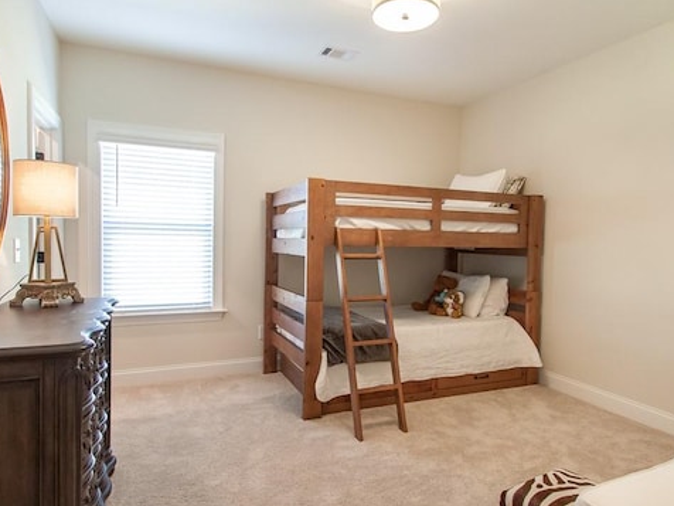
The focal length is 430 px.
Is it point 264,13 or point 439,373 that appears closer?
point 264,13

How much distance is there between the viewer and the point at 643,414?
9.69 feet

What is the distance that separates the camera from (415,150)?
454 cm

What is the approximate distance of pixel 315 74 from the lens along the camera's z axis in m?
3.81

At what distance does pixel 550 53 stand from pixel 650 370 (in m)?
2.42

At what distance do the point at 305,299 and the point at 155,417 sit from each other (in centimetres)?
128

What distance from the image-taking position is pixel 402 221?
126 inches

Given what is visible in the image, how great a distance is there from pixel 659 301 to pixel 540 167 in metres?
1.42

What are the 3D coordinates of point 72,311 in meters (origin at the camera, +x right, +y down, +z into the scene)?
(-1.16, 0.26, 1.85)

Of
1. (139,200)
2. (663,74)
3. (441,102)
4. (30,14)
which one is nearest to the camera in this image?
(30,14)

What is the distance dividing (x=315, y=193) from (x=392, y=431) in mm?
1635

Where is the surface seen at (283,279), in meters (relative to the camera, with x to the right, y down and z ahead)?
(-0.49, 0.25, 3.93)

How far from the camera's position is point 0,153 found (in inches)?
73.4

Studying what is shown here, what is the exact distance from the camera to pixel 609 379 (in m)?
3.20

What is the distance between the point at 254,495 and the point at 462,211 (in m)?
2.43

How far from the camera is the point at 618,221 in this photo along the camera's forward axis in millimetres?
3139

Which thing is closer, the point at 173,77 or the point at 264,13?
the point at 264,13

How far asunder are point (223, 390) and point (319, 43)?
9.11 ft

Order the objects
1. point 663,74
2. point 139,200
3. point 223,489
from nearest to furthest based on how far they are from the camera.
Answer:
1. point 223,489
2. point 663,74
3. point 139,200

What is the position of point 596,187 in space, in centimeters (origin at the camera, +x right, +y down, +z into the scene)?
(198, -50, 329)

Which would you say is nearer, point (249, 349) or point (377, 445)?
point (377, 445)

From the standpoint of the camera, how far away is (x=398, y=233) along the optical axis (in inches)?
125

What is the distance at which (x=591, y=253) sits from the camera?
131 inches
